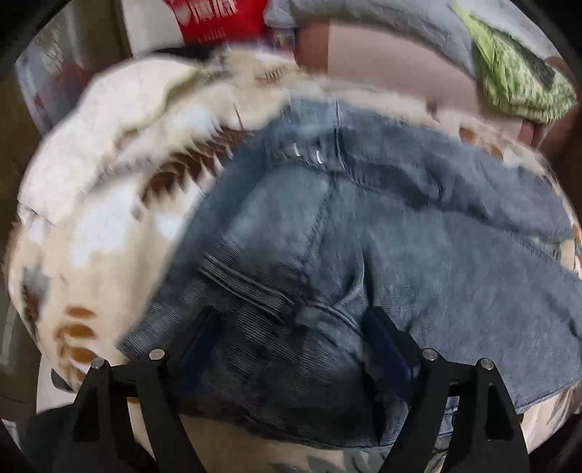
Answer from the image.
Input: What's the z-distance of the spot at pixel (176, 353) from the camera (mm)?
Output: 68 mm from the camera.
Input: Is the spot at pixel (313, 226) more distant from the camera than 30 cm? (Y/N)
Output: N
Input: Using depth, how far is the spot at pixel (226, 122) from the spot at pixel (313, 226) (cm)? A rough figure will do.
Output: Somewhere around 19 cm.
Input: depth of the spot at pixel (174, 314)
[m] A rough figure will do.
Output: I'd estimate 0.11 m.
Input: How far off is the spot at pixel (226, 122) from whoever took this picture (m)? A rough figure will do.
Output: Approximately 0.23 m.
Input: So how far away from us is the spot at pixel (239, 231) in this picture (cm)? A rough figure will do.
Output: I'd estimate 14 cm.
